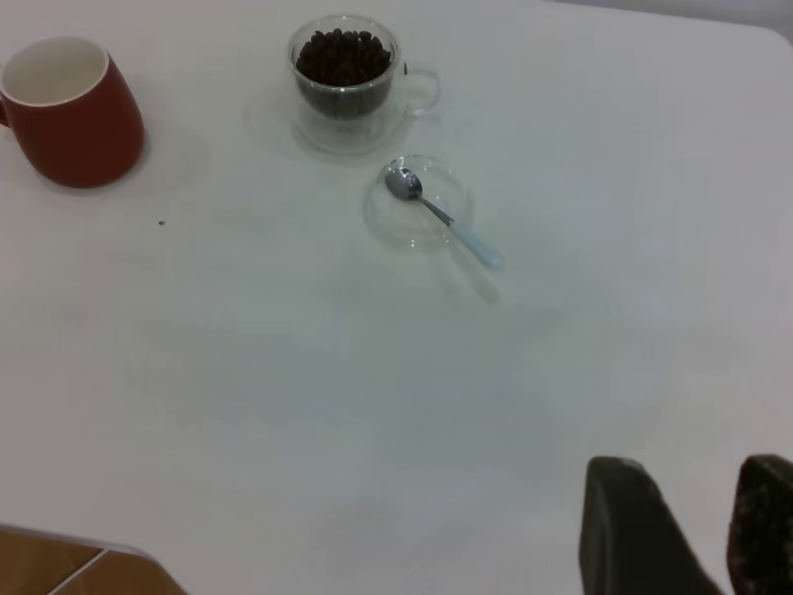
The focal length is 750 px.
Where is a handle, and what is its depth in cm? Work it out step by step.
Pixel: (488, 254)
Edge pixels: (450, 226), (501, 266)
Apparent span = sqrt((501 - 450)^2 + (266 - 226)^2) = 65 px
Actual span: about 5.0 cm
Depth = focal length * actual span / apparent span = 750 * 5.0 / 65 = 57.7 cm
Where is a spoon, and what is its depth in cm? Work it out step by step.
Pixel: (403, 182)
Edge pixels: (389, 172), (502, 259)
Apparent span = sqrt((502 - 389)^2 + (259 - 172)^2) = 143 px
Actual span: about 11.7 cm
Depth = focal length * actual span / apparent span = 750 * 11.7 / 143 = 61.4 cm
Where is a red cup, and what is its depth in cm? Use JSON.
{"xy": [70, 110], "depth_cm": 53.9}
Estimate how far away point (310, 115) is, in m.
0.64
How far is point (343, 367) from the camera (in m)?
0.52
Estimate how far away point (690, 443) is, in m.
0.49
